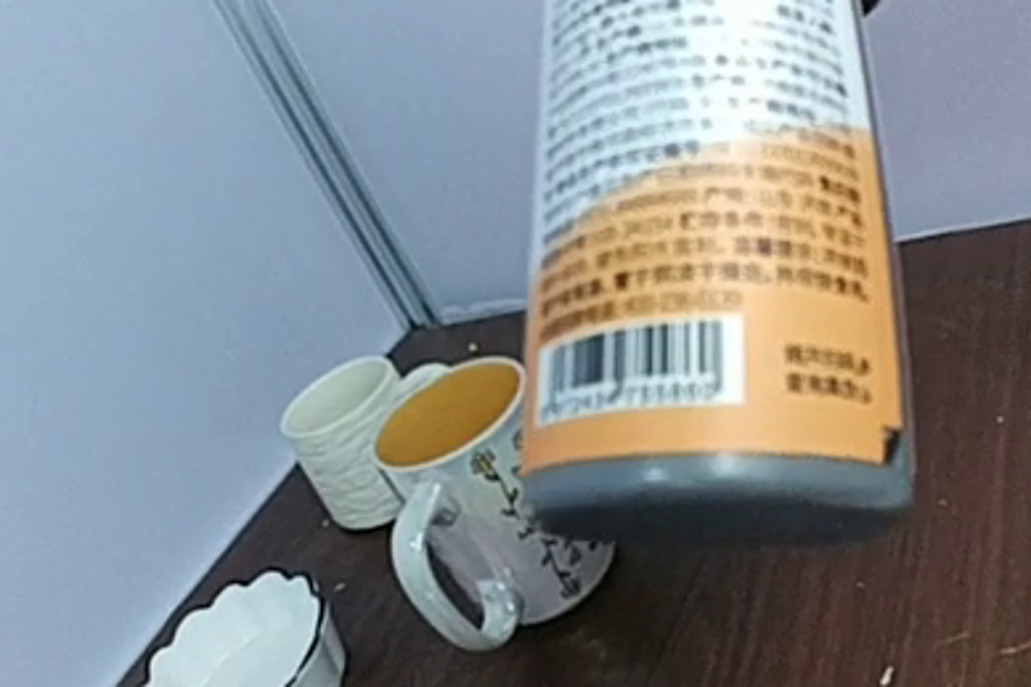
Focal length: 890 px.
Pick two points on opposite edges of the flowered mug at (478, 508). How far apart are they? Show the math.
True size ≈ 13.5 cm
Edge pixels: (419, 390), (534, 621)
Apparent size = √((534 - 419)² + (621 - 390)²) = 258 px
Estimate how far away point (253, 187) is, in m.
0.801
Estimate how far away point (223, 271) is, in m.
0.760
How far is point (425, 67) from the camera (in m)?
0.776
